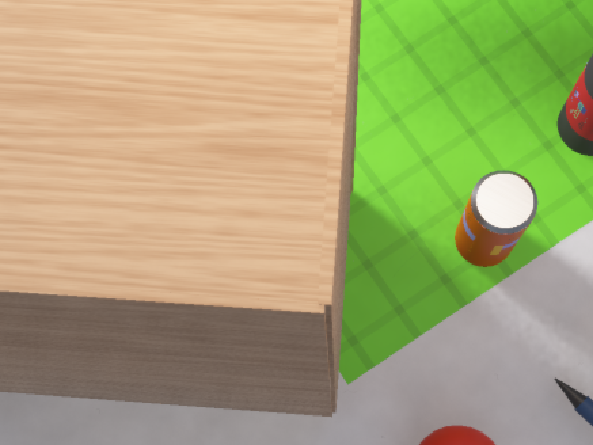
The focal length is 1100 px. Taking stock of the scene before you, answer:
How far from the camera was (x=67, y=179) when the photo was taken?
0.454m

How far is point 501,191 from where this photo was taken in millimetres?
876

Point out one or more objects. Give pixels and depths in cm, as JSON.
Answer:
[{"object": "can", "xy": [495, 217], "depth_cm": 87.1}]

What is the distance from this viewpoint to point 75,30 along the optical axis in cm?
47.0

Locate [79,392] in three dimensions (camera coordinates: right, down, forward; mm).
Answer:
(-184, 144, 925)

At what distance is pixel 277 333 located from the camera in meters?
0.498

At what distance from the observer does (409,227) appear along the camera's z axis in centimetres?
100.9

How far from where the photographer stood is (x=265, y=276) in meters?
0.441

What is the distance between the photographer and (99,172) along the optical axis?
45.4cm

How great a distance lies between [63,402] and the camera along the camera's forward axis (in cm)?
98.2
